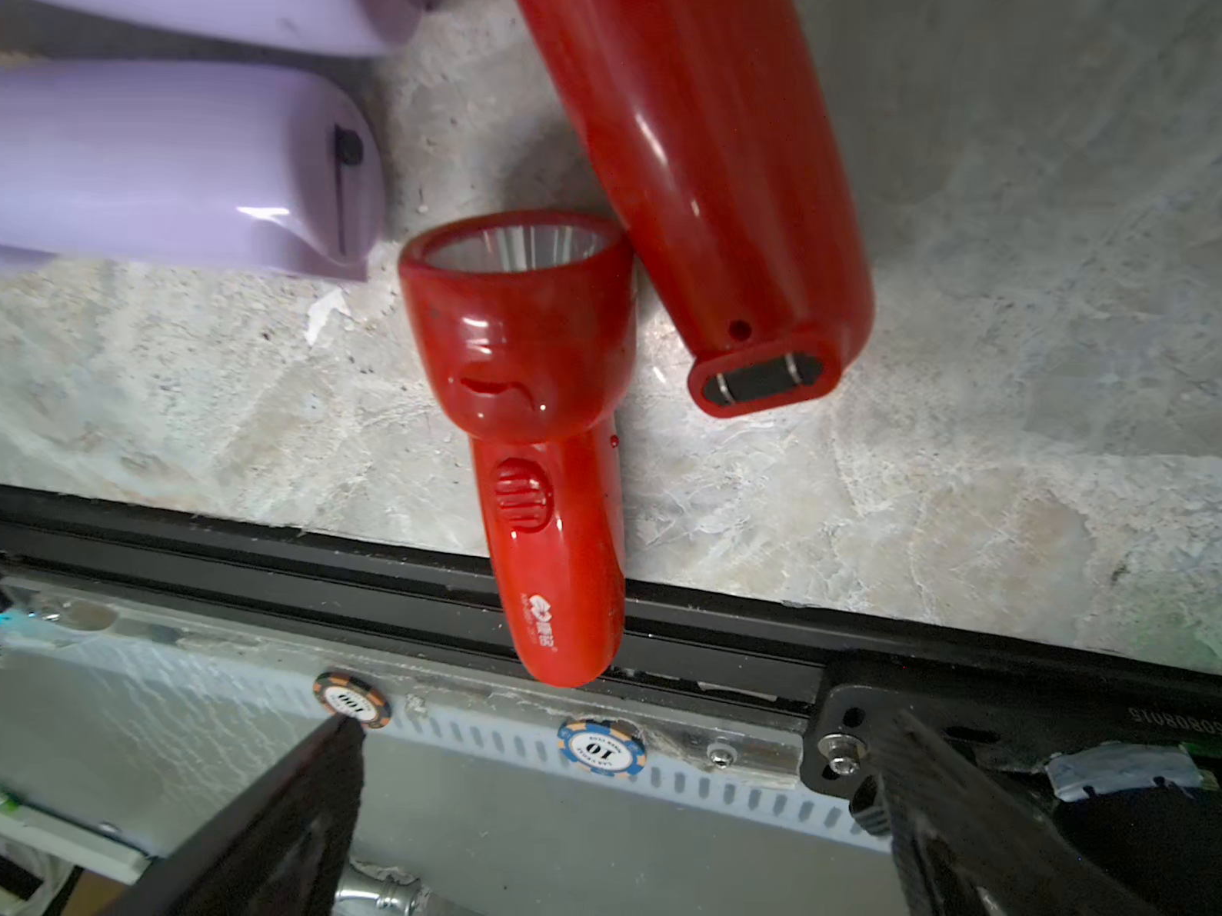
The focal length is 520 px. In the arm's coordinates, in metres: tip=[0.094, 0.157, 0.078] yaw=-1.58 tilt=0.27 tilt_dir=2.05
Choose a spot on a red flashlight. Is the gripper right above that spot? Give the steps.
Red flashlight: at (521, 305)
Going straight down, the gripper lands at: (670, 487)
Offset right in the image ≈ -0.025 m
Offset up in the image ≈ 0.064 m
Image right, in the arm's axes = (cos(yaw), sin(yaw)) = (cos(-1.58), sin(-1.58)) = (-0.009, -1.000)
Image up, in the arm's axes = (-sin(yaw), cos(yaw)) = (1.000, -0.009)
Move = offset right · image right + offset up · image up = -0.025 · (-0.009, -1.000) + 0.064 · (1.000, -0.009) = (0.064, 0.024) m
Goal = tip + move = (0.094, 0.157) + (0.064, 0.024) = (0.158, 0.181) m
Distance to move = √(0.064² + 0.024²) = 0.068 m
Lined up (within 0.02 m)? 0.068 ≥ 0.02, so no
